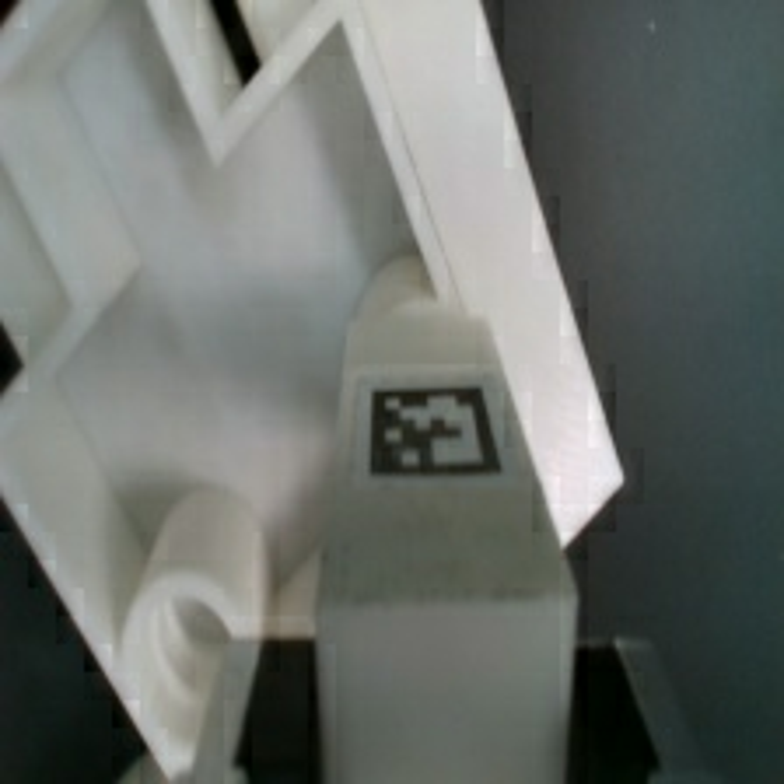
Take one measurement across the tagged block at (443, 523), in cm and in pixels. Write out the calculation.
Physical span ≈ 2.9 cm
Opposite edges: (334, 523), (551, 523)
Span in the image = 551 - 334 = 217 px
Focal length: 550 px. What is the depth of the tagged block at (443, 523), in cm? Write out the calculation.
Depth = focal length · physical span / span in the image = 550 · 2.9 / 217 = 7.4 cm
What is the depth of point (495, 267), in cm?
12.2
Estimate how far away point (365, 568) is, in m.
0.070
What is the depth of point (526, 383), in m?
0.128
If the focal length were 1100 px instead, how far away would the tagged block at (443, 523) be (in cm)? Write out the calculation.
Depth = focal length · physical span / span in the image = 1100 · 2.9 / 217 = 14.7 cm
